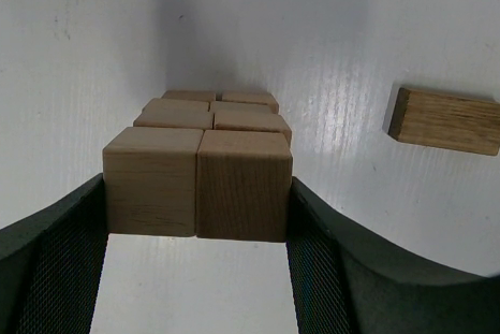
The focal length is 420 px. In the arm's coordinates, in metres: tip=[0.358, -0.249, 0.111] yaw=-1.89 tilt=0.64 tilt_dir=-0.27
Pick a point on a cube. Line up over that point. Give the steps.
Cube: pixel (149, 162)
Spot straight below the gripper: (197, 183)
Offset right in the image ~ -0.014 m
Offset up in the image ~ 0.011 m
Image right, in the arm's axes = (cos(yaw), sin(yaw)) = (cos(-1.89), sin(-1.89)) = (-0.314, -0.949)
Image up, in the arm's axes = (-sin(yaw), cos(yaw)) = (0.949, -0.314)
Move = offset right * image right + offset up * image up = -0.014 * (-0.314, -0.949) + 0.011 * (0.949, -0.314) = (0.015, 0.010) m
Goal = tip + move = (0.358, -0.249) + (0.015, 0.010) = (0.373, -0.239) m
Length of the move = sqrt(0.015**2 + 0.010**2) = 0.018 m
Already lined up (within 0.02 m)? 0.018 < 0.02, so yes
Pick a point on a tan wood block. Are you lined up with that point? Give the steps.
Tan wood block: pixel (428, 119)
Spot straight below the gripper: (197, 183)
Offset right in the image ~ 0.120 m
Offset up in the image ~ 0.005 m
Image right, in the arm's axes = (cos(yaw), sin(yaw)) = (cos(-1.89), sin(-1.89)) = (-0.314, -0.949)
Image up, in the arm's axes = (-sin(yaw), cos(yaw)) = (0.949, -0.314)
Move = offset right * image right + offset up * image up = 0.120 * (-0.314, -0.949) + 0.005 * (0.949, -0.314) = (-0.033, -0.115) m
Goal = tip + move = (0.358, -0.249) + (-0.033, -0.115) = (0.325, -0.364) m
Length of the move = sqrt((-0.033)**2 + (-0.115)**2) = 0.120 m
Lined up (within 0.02 m)? 0.120 >= 0.02, so no
